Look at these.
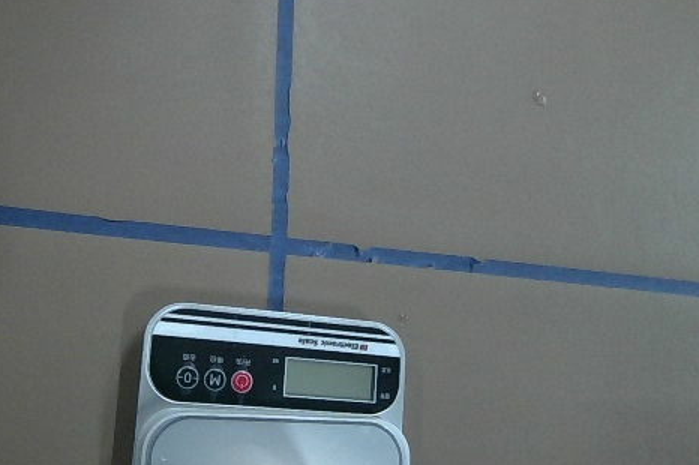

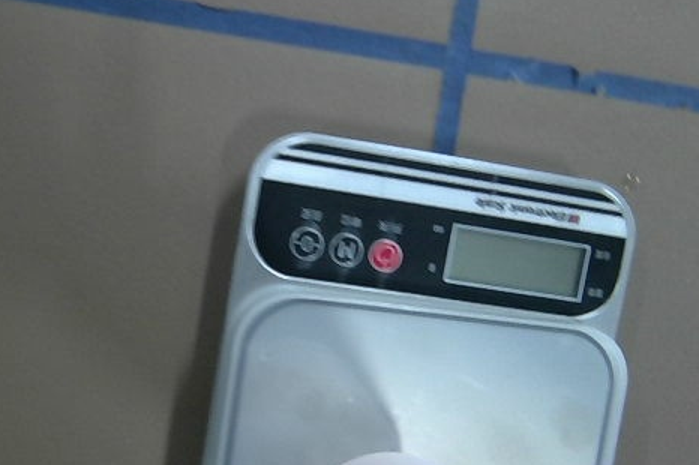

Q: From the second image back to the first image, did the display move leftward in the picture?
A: yes
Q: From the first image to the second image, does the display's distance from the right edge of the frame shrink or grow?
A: shrink
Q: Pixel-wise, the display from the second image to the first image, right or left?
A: left
